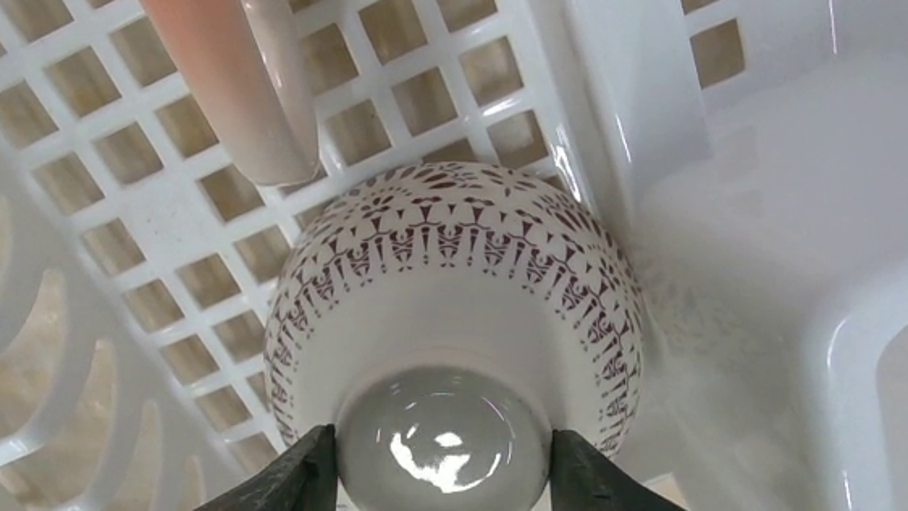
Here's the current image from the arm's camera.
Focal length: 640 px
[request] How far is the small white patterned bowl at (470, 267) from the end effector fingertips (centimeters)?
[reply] About 3.9 centimeters.
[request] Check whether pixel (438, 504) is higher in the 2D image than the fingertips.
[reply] No.
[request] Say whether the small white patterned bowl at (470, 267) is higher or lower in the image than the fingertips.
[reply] Higher.
